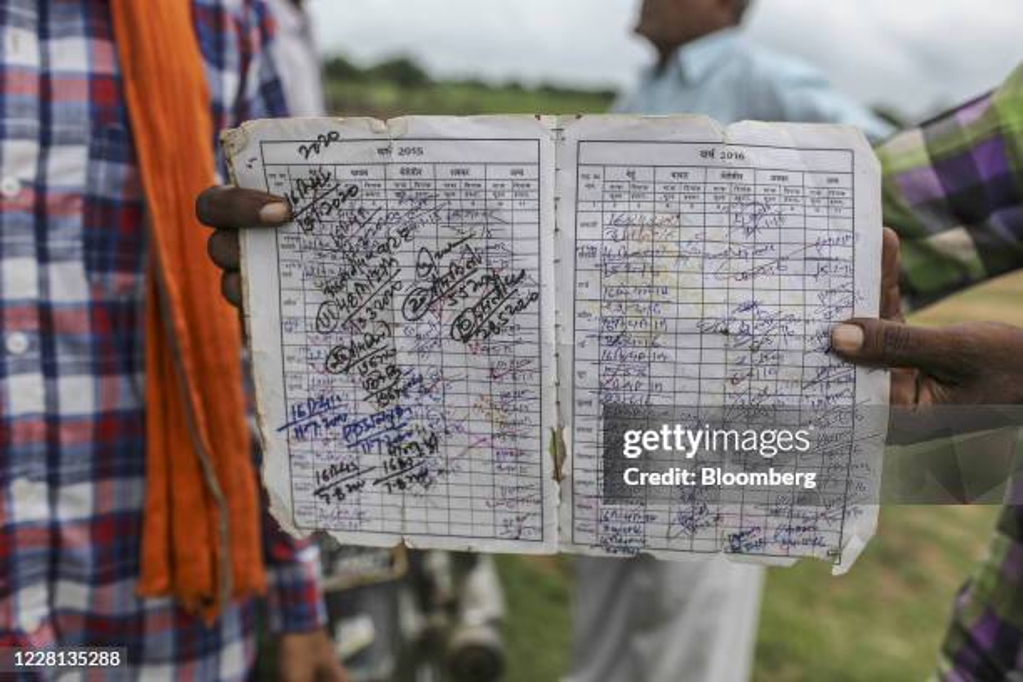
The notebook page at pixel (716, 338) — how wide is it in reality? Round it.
Close to 14 cm.
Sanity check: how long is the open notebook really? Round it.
It's about 28 cm long.
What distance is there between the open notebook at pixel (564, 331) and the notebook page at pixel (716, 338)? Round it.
They're about 7 cm apart.
